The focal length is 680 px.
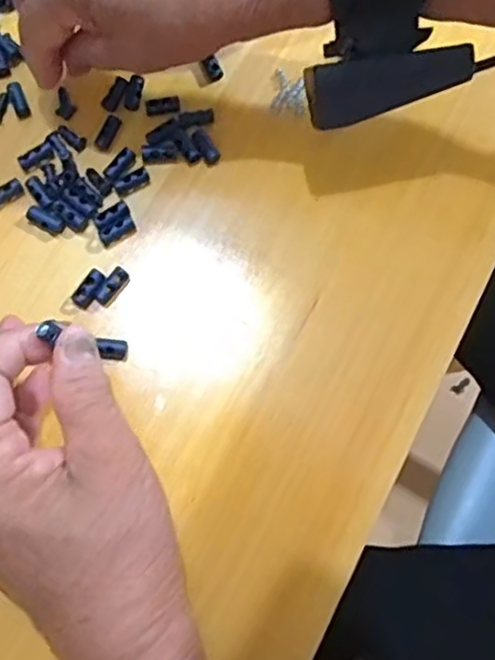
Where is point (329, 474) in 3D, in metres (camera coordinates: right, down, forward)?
(0.036, 0.064, 0.319)

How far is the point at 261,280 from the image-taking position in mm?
331

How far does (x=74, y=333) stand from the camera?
263mm

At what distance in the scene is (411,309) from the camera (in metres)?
0.332

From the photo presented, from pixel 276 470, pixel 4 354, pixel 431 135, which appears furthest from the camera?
pixel 431 135

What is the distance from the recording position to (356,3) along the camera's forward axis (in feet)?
0.847

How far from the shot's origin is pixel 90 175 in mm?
334

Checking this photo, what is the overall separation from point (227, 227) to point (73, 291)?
0.266 feet

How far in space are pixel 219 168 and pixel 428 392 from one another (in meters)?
0.148

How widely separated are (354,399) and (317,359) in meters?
0.025

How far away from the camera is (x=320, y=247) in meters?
0.333

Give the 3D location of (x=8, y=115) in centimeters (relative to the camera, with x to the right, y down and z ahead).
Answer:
(-12.7, -11.3, 34.2)

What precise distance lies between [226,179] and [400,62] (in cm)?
10.0

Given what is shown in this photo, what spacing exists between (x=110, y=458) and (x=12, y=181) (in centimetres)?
16.2

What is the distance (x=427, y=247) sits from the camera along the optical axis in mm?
330

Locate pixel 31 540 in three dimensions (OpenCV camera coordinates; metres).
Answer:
(-0.073, 0.070, 0.235)

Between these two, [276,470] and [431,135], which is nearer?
[276,470]

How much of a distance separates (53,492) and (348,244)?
0.587ft

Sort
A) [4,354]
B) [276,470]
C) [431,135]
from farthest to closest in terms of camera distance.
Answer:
[431,135] > [276,470] > [4,354]

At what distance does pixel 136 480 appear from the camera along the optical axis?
244 millimetres

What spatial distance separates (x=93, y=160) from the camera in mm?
337

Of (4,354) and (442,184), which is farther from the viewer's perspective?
(442,184)

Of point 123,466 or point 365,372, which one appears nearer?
point 123,466
